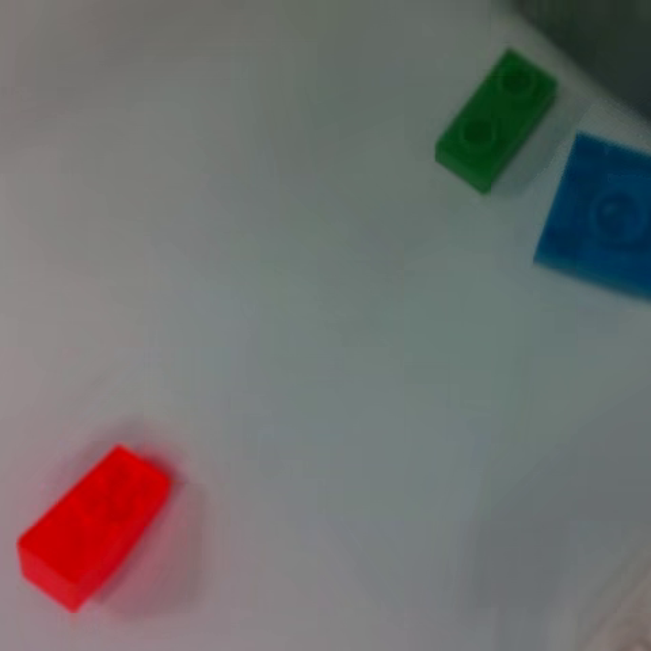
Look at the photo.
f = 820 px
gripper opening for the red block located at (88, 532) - 0.8 inches.
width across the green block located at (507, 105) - 0.7 inches.
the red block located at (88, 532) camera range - 7.2 inches.
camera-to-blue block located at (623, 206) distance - 8.0 inches.
